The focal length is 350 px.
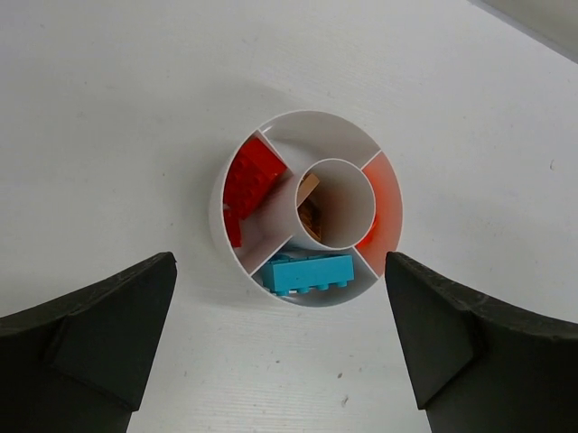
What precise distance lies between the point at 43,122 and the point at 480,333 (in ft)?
1.087

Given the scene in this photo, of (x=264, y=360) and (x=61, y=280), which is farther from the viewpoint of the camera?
(x=264, y=360)

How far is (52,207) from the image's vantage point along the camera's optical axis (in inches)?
10.96

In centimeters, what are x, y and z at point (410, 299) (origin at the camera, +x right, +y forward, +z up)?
(4.0, 11.9, -2.6)

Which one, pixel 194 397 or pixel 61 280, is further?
pixel 194 397

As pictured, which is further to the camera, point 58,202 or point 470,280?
point 470,280

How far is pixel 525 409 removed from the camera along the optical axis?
2.54 inches

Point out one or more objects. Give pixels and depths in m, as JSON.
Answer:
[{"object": "teal brick", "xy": [312, 271], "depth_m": 0.258}, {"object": "tan brick", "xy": [309, 216], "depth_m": 0.297}]

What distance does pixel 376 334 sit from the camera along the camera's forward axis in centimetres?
37.9

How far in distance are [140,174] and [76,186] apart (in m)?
0.050

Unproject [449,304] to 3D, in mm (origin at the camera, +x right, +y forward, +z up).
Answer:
(40, 89, -21)

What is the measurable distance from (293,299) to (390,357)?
0.188 m

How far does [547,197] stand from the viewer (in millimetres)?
498

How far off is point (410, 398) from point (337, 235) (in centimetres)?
24.5

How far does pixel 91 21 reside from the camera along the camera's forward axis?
29.7 centimetres

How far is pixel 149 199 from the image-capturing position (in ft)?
1.001

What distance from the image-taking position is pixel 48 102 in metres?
0.282

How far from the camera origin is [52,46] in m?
0.286
